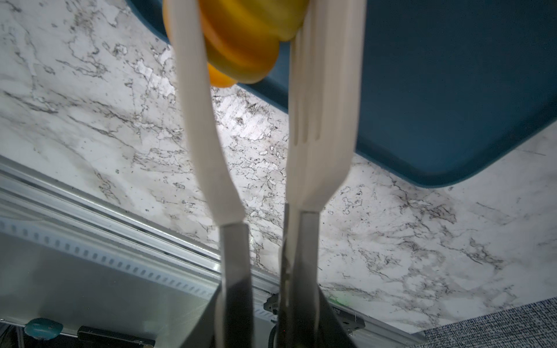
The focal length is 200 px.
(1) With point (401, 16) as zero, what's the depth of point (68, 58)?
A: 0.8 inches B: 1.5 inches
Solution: A: 0.8 inches
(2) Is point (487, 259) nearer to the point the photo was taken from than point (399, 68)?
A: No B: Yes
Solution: A: No
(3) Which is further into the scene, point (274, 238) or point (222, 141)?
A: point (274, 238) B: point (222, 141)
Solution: A: point (274, 238)
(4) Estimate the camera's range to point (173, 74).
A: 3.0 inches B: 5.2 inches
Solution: B: 5.2 inches
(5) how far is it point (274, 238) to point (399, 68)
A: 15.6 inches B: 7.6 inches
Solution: B: 7.6 inches
